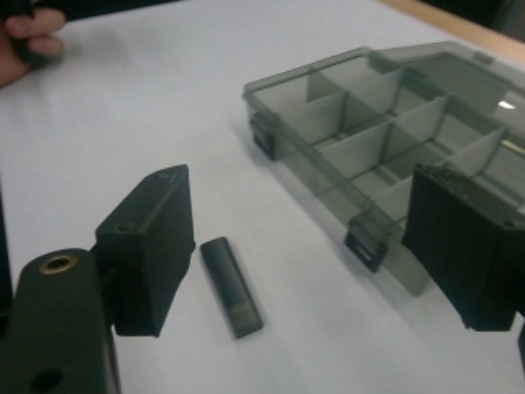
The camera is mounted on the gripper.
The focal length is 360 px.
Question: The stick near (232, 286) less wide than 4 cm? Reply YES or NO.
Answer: YES

